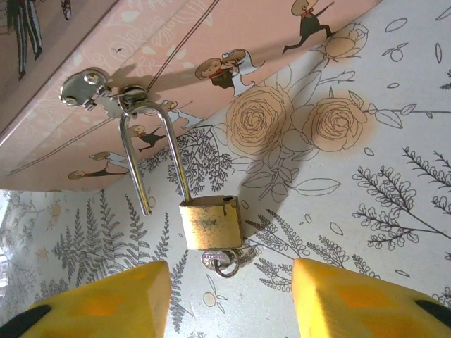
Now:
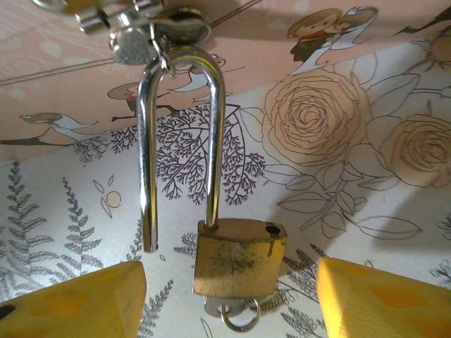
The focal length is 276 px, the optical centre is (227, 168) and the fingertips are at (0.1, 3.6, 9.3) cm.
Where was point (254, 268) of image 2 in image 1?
[217, 225]
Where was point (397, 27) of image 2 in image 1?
[277, 49]
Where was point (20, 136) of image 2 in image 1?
[95, 169]
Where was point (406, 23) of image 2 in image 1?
[280, 45]
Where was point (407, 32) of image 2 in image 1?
[292, 48]
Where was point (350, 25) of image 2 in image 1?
[236, 60]
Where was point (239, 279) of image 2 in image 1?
[211, 234]
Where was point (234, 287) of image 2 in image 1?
[209, 241]
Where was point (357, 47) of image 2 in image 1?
[264, 67]
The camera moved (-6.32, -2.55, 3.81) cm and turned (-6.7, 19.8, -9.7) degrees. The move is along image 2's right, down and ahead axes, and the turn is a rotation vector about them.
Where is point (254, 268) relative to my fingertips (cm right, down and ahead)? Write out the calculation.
In image 1: (217, 225)
Lens distortion: small
Corrected for the turn = (217, 225) rotated by (6.7, -19.8, 9.7) degrees = (110, 184)
Parallax in x = 110 - 254 = -144 px
Pixels from centre = 110 - 227 = -117 px
Depth = (focal length · move right - pixels from centre · move ahead) / parallax = (276 · (-6.32) - (-117) · 3.81) / (-144) = (-1744.32 - (-445.77)) / (-144) = -1298.55 / (-144) = 9.0 cm
Right of the camera = (x - centre x) · depth / focal length = (254 - 227) · 9.0 / 276 = 0.9 cm
Down from the camera = (y - centre y) · depth / focal length = (268 - 168) · 9.0 / 276 = 3.3 cm
Offset = (right, down, depth) - fingertips = (0.9, 3.3, 9.0) - (0.1, 3.6, 9.3) = (0.8, -0.3, -0.3) cm
Between the fingers? yes
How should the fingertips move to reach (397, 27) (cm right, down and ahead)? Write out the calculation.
In image 1: (277, 49)
Lens distortion: small
Corrected for the turn = (277, 49) rotated by (6.7, -19.8, 9.7) degrees = (204, 13)
Parallax in x = 204 - 397 = -193 px
Pixels from centre = 204 - 227 = -23 px
Depth = (focal length · move right - pixels from centre · move ahead) / parallax = (276 · (-6.32) - (-23) · 3.81) / (-193) = (-1744.32 - (-87.63)) / (-193) = -1656.69 / (-193) = 8.6 cm
Right of the camera = (x - centre x) · depth / focal length = (397 - 227) · 8.6 / 276 = 5.3 cm
Down from the camera = (y - centre y) · depth / focal length = (27 - 168) · 8.6 / 276 = -4.4 cm
Offset = (right, down, depth) - fingertips = (5.3, -4.4, 8.6) - (0.1, 3.6, 9.3) = (5.2, -8.0, -0.7) cm
Between the fingers? no
